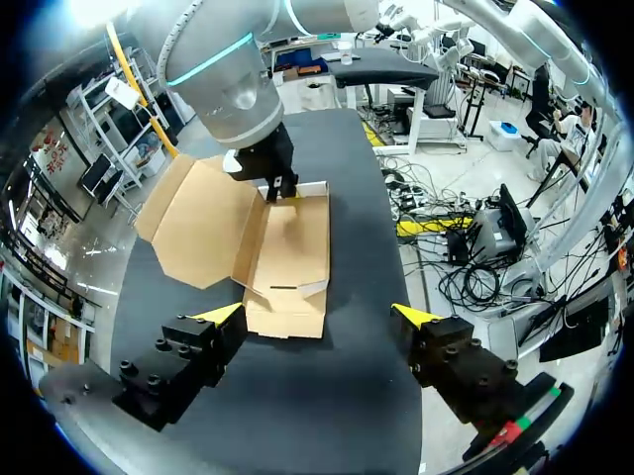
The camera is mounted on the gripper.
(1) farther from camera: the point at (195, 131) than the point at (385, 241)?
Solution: Yes.
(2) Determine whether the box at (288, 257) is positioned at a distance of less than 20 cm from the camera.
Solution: No.
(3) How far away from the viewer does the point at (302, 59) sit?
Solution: Roughly 310.7 cm.
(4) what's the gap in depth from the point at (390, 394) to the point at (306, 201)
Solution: Roughly 19.6 cm.
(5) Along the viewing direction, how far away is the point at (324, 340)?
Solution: Roughly 26.7 cm.
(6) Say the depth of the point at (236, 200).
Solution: Roughly 34.2 cm.
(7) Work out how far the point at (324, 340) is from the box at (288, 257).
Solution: Roughly 14.7 cm.
